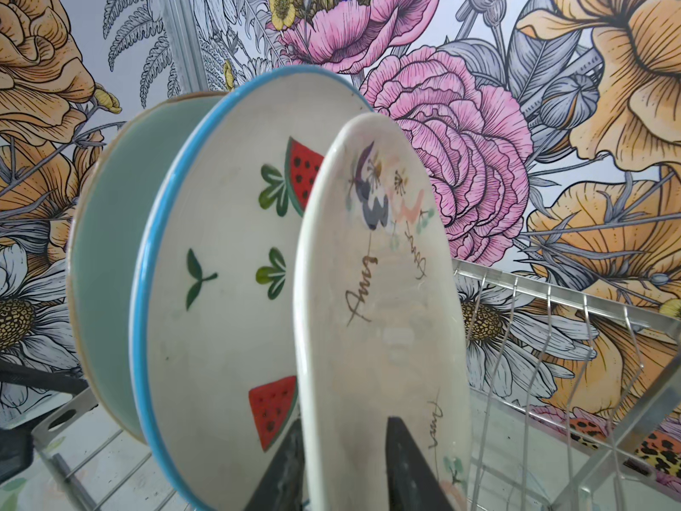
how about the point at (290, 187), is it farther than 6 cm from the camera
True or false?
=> true
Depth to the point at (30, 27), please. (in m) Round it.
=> 0.45 m.
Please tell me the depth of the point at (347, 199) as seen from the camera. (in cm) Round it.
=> 10 cm.
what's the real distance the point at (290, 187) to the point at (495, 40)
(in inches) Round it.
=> They're about 14 in apart.
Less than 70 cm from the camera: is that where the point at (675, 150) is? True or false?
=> true
